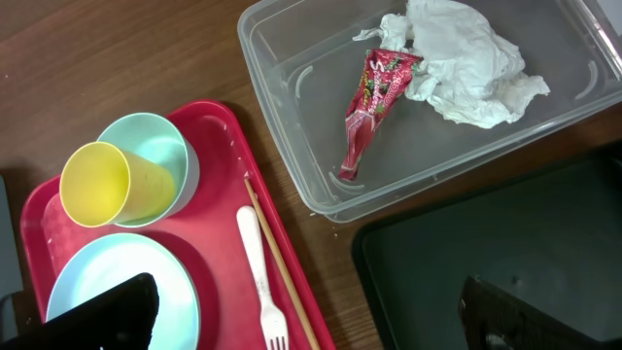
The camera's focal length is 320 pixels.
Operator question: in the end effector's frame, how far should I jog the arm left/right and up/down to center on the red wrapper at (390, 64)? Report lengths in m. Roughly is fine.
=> The alignment correction needed for the red wrapper at (390, 64) in gripper coordinates is 0.08 m to the right and 0.04 m up.
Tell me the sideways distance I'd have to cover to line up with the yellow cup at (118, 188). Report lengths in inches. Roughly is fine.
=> To line the gripper up with the yellow cup at (118, 188), it needs to move 8 in to the left.
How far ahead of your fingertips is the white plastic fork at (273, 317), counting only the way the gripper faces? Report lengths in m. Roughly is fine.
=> Along the tool axis, the white plastic fork at (273, 317) sits beyond the tool tip by 0.15 m.
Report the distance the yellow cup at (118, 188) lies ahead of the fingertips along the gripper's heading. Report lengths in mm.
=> Only counting the approach direction, the yellow cup at (118, 188) is forward of the fingertip plane by 217 mm.
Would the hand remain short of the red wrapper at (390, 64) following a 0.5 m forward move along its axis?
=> No.
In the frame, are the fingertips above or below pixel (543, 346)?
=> The fingertips appear above pixel (543, 346) in the frame.
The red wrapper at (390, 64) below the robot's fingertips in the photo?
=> No.
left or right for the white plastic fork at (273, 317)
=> Compared with the jaws, the white plastic fork at (273, 317) is off to the left.
